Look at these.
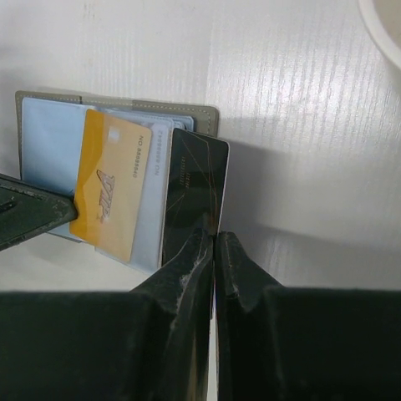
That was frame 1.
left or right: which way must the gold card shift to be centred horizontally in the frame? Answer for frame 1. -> right
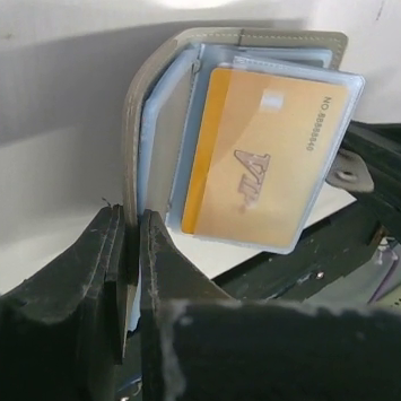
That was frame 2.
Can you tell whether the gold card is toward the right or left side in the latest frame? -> right
